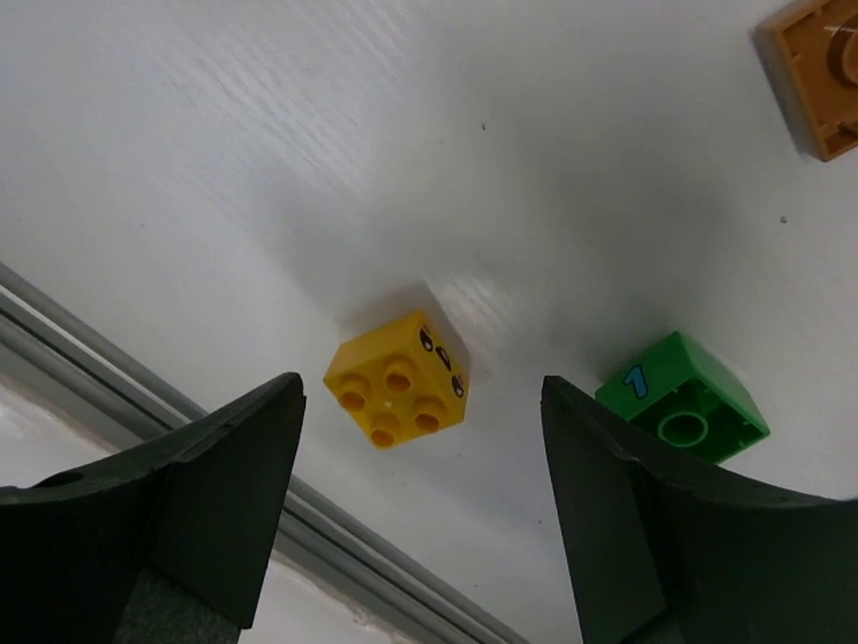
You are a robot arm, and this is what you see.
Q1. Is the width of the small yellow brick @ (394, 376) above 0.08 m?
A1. No

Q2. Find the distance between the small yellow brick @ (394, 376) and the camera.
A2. 0.150 m

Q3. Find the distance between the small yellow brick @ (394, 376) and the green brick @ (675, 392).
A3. 0.077 m

